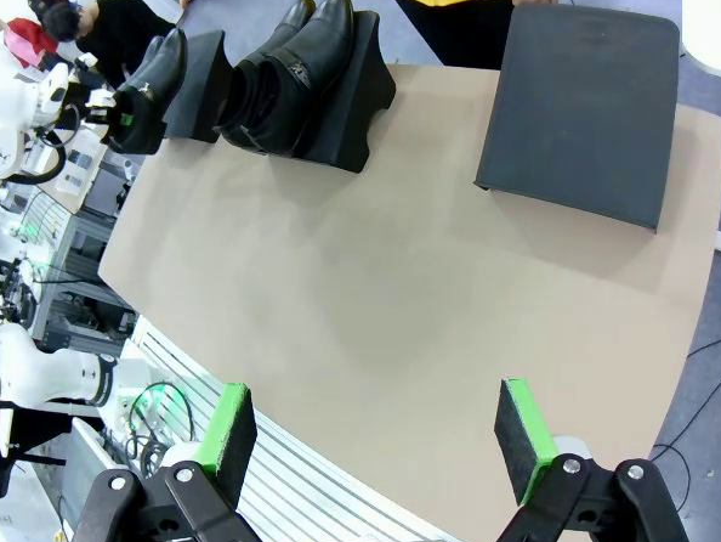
Q: Report the depth difference of the surface at x=278, y=293 with respect to the surface at x=429, y=366. (Unit: centimetres) Number only.
A: 15.2
Q: Report the depth difference of the surface at x=440, y=105 with respect to the surface at x=653, y=68. (Unit: centimetres) Number only.
A: 25.4
Q: Report the depth difference of the surface at x=9, y=357 with respect to the bare black block @ x=584, y=109. (Unit: centimetres) Number only.
A: 22.2
Q: Report the depth difference of the surface at x=446, y=88 with respect to the surface at x=426, y=399. (Unit: centimetres) Number only.
A: 11.5
Q: How far is the surface at x=446, y=88 located from the bare black block @ x=584, y=109? (Unit: centimetres) Number only.
A: 26.0
